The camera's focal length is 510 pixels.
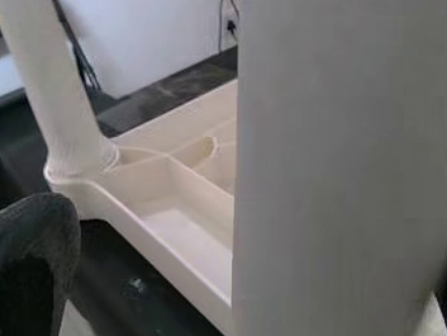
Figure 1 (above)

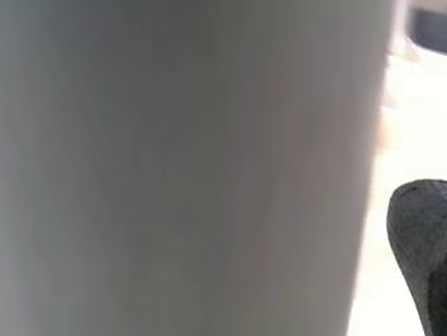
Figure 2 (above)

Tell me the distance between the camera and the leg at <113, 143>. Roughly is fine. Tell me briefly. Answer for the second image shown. 5 centimeters or so.
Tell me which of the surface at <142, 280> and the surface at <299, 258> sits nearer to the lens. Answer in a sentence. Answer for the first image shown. The closer one is the surface at <299, 258>.
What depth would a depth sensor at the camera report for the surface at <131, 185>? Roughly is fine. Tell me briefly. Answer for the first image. 35 centimeters or so.
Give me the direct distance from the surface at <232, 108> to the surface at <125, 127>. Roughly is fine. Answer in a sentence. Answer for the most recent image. I get 1 centimeter.
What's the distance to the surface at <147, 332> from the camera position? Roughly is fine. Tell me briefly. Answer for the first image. Maybe 29 centimeters.
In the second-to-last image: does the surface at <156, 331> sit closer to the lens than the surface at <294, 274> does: no
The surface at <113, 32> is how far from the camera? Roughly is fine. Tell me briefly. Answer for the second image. Somewhere near 5 centimeters.
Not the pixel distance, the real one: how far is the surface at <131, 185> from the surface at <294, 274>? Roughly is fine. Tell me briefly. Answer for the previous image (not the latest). Close to 29 centimeters.
